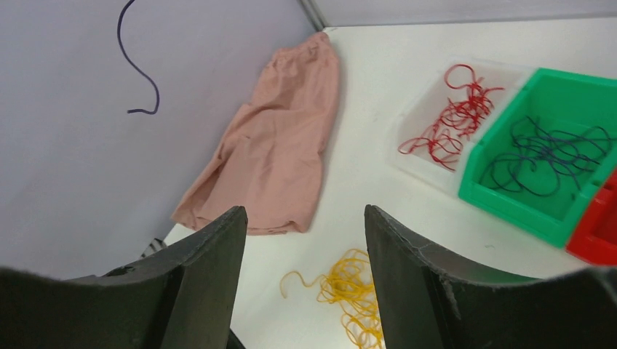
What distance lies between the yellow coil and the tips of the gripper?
33.2 centimetres

